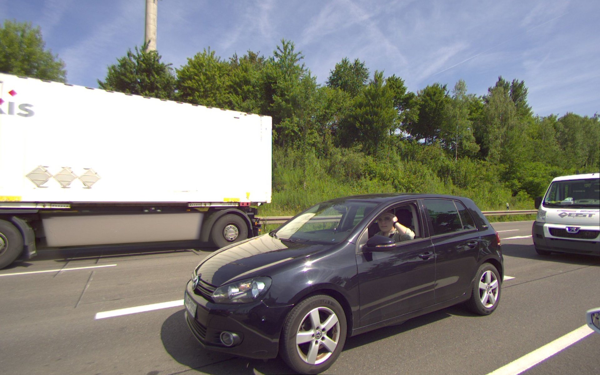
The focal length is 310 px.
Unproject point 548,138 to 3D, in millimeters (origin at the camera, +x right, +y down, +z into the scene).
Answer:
(39932, -8032, 49871)

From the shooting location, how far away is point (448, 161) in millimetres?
39088

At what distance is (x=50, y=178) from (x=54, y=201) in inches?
36.3

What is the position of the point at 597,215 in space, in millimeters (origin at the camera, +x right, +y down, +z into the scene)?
(6714, 553, 7003)

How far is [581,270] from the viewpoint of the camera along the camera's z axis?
6137 millimetres

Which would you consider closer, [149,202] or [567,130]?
[149,202]

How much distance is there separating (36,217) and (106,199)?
1367 millimetres

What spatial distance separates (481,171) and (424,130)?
11.5m

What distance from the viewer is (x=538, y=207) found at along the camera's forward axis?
26.8 ft

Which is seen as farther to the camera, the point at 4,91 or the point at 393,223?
the point at 4,91

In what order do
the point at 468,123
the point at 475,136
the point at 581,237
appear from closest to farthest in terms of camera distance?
the point at 581,237
the point at 468,123
the point at 475,136

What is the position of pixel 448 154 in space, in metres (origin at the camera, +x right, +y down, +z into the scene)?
(20.73, -4.83, 43.67)

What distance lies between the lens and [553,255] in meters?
7.74

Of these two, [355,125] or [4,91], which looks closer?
[4,91]

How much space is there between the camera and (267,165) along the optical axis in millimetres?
9675

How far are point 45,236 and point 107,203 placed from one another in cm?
151

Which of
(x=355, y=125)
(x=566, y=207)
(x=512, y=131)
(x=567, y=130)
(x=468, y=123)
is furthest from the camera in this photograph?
(x=567, y=130)

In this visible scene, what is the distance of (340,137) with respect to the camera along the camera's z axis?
113 feet

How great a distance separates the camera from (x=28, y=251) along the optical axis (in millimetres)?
6706

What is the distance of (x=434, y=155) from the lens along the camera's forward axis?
3730 centimetres

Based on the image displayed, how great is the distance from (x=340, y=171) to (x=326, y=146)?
8.48 ft

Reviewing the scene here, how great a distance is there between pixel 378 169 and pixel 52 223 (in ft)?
85.6

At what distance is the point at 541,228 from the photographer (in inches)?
305
